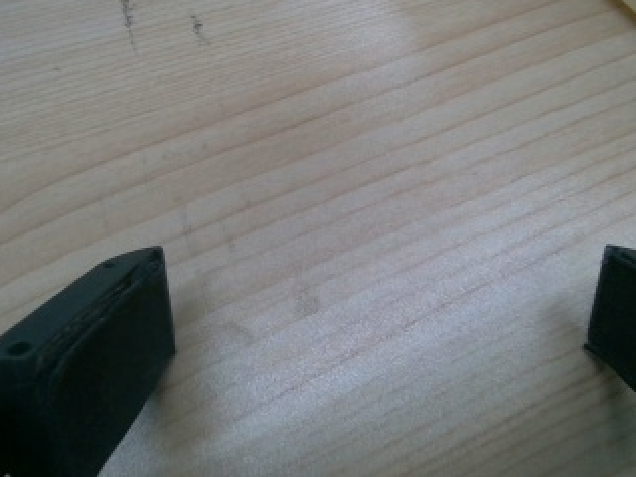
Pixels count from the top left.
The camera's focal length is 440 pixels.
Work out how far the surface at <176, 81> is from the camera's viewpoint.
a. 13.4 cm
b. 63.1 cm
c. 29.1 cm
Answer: a
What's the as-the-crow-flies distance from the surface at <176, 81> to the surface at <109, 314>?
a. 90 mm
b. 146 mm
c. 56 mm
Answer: a
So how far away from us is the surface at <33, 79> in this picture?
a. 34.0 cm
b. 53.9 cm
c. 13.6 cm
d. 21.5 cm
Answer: c
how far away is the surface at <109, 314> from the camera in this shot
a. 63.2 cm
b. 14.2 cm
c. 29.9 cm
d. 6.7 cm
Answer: d
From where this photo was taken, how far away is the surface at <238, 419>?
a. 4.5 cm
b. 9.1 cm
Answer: b
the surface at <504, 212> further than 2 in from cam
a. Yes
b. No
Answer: a
